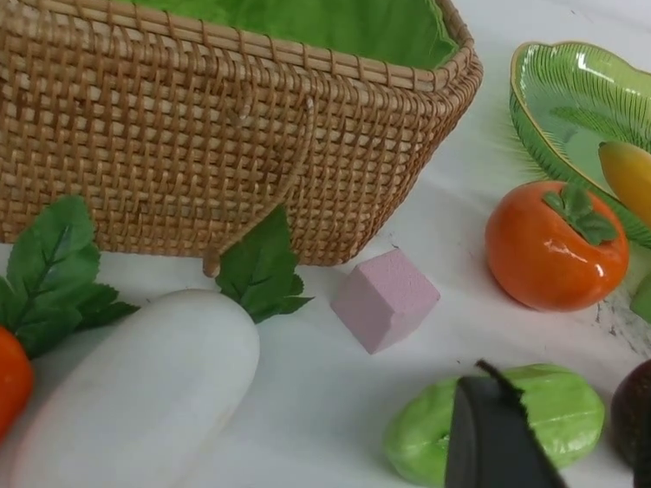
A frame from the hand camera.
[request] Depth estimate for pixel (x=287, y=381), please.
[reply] about 368 mm
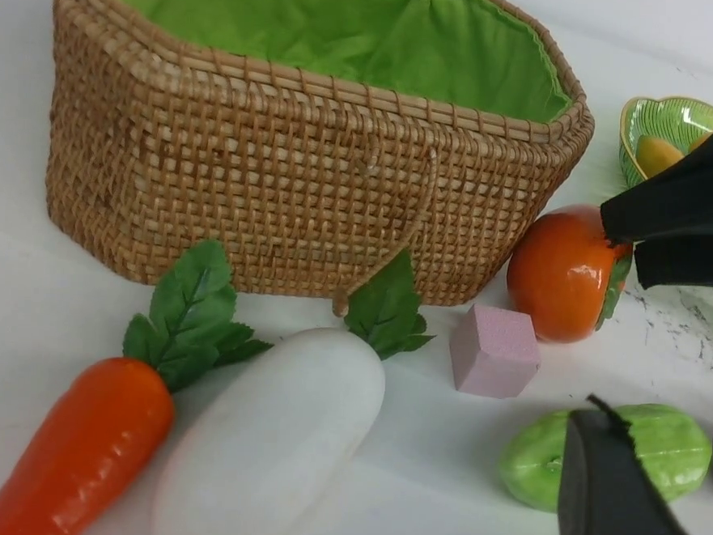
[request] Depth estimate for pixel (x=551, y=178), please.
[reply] about 369 mm
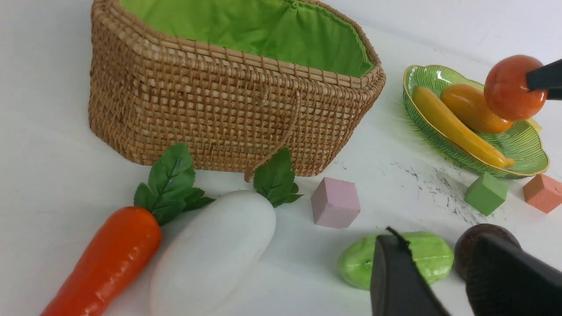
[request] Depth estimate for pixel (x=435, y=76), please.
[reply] about 653 mm
